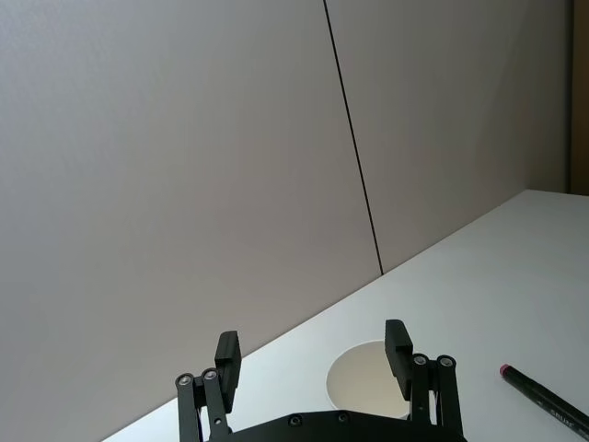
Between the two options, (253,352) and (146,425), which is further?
(253,352)

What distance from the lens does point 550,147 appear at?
0.84m

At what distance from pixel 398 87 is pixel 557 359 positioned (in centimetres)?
42.7

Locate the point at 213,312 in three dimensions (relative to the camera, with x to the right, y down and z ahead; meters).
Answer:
(-0.111, 0.130, 0.486)

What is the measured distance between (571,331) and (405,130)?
0.36 m

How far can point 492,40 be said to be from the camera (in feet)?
2.21

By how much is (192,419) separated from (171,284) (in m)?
0.33

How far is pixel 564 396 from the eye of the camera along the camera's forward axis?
1.178 feet

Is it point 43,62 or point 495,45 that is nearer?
point 43,62

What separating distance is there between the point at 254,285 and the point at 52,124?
305 mm

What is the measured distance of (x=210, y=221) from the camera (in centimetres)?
46.3

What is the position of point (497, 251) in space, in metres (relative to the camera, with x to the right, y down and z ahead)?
(0.344, 0.062, 0.616)

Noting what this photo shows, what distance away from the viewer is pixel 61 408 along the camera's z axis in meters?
0.41

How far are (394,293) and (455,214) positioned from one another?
0.24 meters

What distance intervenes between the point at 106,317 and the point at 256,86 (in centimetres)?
33.4

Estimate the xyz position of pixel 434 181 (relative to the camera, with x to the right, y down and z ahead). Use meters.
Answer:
(0.254, -0.061, 0.662)

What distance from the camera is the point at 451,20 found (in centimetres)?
61.3

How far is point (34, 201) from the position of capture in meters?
0.37

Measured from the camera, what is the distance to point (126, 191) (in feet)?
1.34

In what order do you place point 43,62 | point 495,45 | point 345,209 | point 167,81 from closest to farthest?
point 43,62 < point 167,81 < point 345,209 < point 495,45

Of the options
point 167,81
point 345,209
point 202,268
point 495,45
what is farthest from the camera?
point 495,45

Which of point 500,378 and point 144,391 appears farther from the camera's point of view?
point 144,391

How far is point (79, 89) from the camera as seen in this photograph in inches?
14.53
